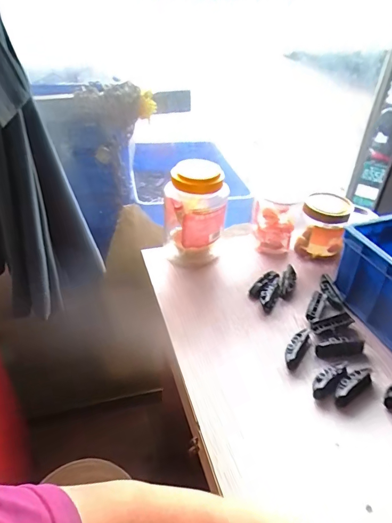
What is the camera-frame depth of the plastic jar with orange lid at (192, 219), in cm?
65.8
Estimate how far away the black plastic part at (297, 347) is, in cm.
51.7
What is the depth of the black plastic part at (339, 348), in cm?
52.3
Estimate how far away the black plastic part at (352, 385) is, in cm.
47.3
